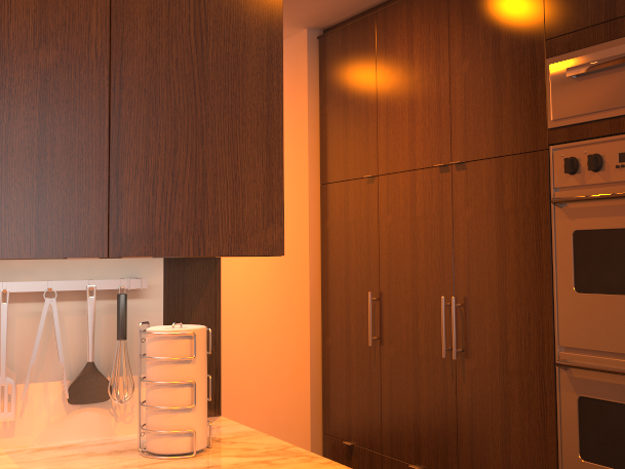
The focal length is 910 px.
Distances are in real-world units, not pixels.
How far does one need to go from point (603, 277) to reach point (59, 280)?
1.76 meters

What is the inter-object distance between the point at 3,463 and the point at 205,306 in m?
0.74

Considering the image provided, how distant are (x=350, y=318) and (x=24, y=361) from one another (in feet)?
7.99

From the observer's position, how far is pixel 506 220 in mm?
3479

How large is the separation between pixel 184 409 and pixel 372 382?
91.8 inches

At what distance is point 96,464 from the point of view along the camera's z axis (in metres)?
2.08

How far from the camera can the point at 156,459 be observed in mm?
2122

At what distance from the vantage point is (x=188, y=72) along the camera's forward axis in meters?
2.19

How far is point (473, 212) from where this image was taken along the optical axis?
12.0ft

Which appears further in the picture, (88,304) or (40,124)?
(88,304)

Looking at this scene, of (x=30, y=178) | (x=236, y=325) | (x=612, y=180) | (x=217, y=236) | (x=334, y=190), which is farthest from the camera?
(x=236, y=325)

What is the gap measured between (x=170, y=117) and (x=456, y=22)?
1949mm

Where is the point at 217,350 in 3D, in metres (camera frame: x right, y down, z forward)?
(-0.27, 0.33, 2.67)

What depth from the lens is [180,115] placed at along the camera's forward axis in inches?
85.7

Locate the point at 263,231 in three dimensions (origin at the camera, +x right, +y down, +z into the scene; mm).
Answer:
(-122, -8, 2268)

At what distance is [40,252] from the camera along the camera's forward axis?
202 centimetres

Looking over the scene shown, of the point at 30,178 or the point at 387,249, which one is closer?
the point at 30,178

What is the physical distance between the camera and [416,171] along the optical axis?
13.2 feet

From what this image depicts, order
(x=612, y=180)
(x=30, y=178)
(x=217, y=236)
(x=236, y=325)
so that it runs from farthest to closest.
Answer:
(x=236, y=325) → (x=612, y=180) → (x=217, y=236) → (x=30, y=178)

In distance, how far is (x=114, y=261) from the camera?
241cm

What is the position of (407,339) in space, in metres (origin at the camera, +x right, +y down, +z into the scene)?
(0.43, 0.47, 4.10)

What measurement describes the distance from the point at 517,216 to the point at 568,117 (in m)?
0.45

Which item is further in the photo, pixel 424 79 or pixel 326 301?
pixel 326 301
